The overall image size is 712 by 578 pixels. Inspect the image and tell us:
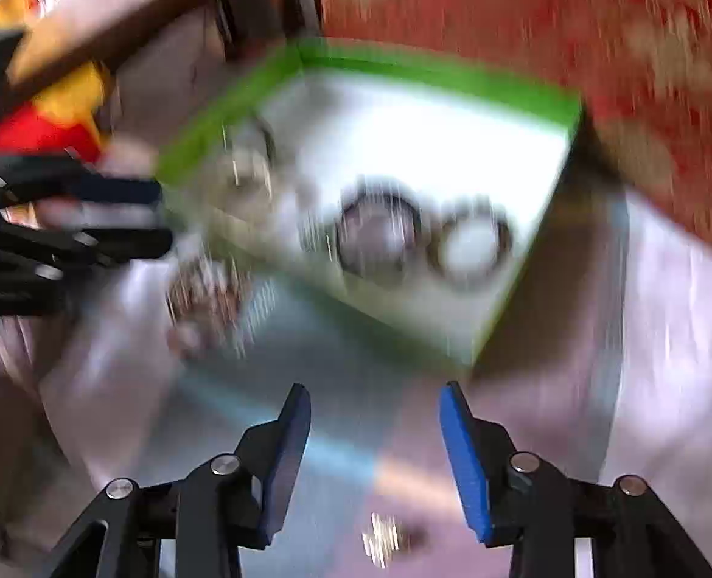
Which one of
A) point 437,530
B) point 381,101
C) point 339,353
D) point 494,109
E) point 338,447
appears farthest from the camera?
point 381,101

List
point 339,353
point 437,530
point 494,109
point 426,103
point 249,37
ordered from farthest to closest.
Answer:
point 249,37
point 426,103
point 494,109
point 339,353
point 437,530

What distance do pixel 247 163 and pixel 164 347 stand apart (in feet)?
0.516

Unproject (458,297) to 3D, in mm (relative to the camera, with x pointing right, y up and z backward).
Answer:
(64, -5, -227)

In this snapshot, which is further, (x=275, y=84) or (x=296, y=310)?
(x=275, y=84)

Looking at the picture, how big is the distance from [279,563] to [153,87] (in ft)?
1.243

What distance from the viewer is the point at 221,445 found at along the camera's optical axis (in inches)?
8.31

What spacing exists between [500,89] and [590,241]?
0.417ft

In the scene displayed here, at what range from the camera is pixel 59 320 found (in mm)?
287

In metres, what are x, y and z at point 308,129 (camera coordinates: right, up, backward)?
(-0.048, 0.157, -0.343)

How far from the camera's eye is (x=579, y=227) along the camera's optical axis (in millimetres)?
223

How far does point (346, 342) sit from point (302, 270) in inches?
2.85

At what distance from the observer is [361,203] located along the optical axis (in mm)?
267

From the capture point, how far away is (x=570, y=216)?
0.756 ft

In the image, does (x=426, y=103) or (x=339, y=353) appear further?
(x=426, y=103)

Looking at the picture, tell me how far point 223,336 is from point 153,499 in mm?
193

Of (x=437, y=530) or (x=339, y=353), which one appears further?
(x=339, y=353)

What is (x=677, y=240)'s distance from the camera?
0.196 metres

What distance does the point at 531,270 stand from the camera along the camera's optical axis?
0.727ft

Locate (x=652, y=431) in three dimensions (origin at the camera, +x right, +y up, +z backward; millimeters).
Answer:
(162, -78, -146)

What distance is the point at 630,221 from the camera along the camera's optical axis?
20.9 cm

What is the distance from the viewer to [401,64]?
0.264 metres

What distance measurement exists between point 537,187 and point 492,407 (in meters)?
0.164
